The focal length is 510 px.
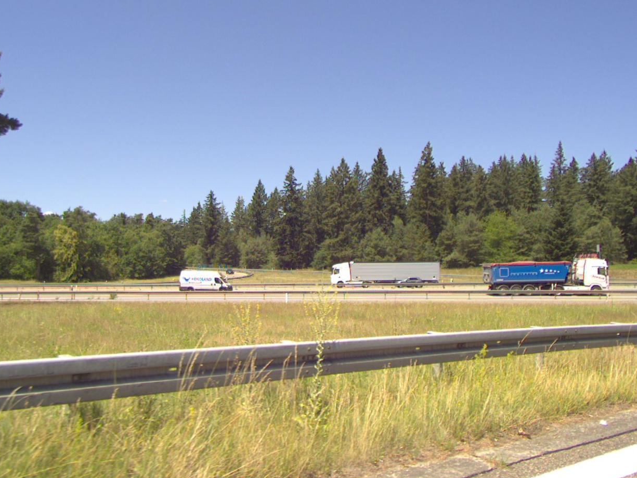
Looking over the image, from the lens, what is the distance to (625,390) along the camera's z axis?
623cm

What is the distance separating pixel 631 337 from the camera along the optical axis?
7.92 metres

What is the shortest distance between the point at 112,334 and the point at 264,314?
8350mm

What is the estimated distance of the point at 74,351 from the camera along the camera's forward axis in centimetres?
770

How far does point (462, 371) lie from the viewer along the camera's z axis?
5949 millimetres

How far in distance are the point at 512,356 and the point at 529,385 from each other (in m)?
1.42

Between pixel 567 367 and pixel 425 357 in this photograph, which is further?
pixel 567 367

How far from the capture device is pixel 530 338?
6.57 metres

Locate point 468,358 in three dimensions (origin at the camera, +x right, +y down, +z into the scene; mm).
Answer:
(1702, 1330, 6062)

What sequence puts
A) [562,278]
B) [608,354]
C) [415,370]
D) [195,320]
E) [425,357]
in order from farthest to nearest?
[562,278] > [195,320] > [608,354] > [415,370] > [425,357]

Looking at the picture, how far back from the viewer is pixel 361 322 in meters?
15.3

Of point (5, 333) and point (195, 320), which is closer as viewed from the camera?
point (5, 333)

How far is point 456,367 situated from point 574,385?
1.21 metres

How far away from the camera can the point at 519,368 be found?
629cm

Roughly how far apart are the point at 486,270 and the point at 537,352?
51499 mm

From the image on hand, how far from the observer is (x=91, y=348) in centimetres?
804

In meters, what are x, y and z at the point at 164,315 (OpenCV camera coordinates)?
(-4.29, 2.05, 13.75)

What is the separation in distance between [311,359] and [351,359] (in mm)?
448

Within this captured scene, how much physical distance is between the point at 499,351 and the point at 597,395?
107 cm

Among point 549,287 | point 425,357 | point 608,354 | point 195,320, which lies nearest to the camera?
point 425,357

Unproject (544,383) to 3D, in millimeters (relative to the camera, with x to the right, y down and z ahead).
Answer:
(2339, 1461, 5598)

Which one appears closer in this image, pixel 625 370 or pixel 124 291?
pixel 625 370

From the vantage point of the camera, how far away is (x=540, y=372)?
5788 mm
